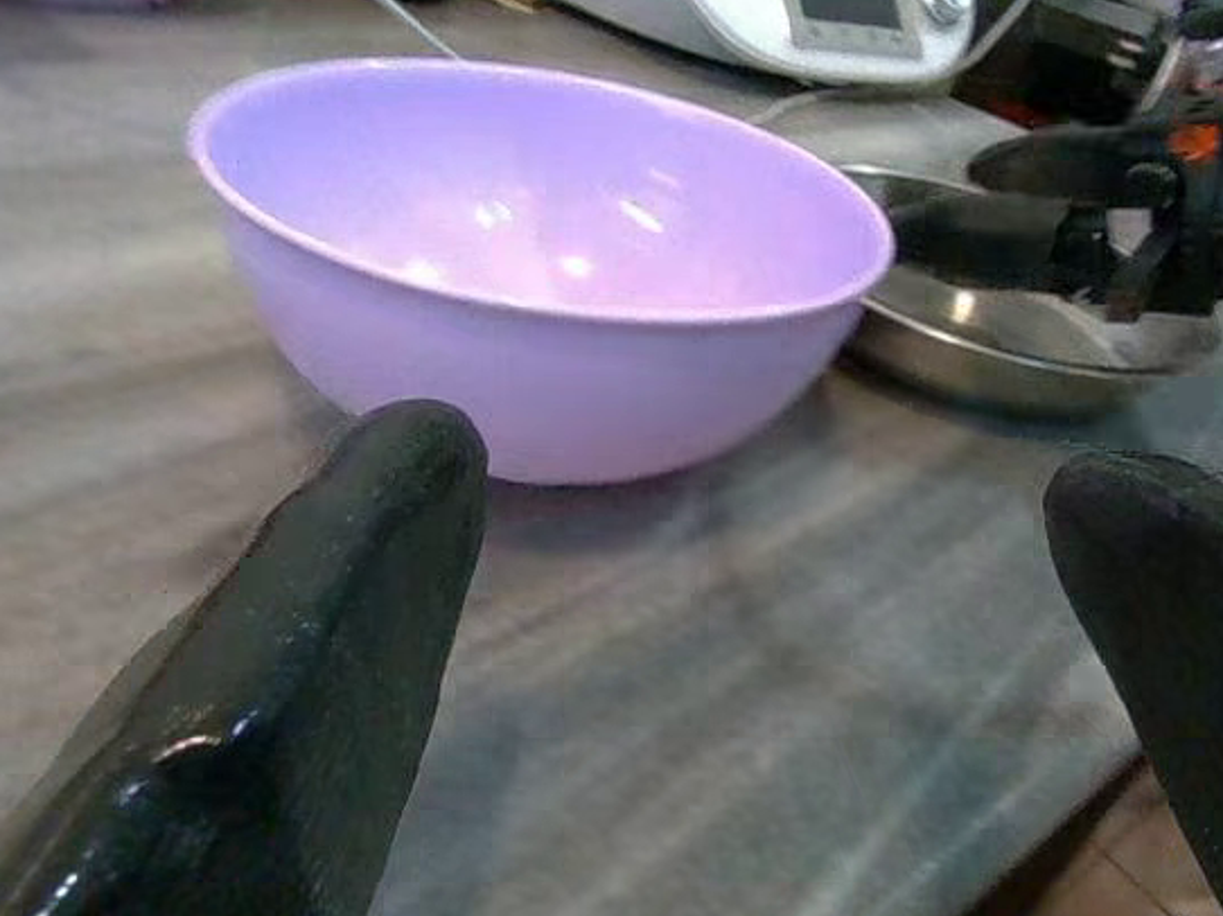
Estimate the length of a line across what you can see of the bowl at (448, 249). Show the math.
Actual span ≈ 12.1 cm
Opposite edges: (210, 184), (832, 356)
Span in the image = √((832 − 210)² + (356 − 184)²) = 645 px
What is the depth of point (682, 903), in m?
0.132
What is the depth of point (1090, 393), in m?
0.253
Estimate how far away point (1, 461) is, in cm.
17.6
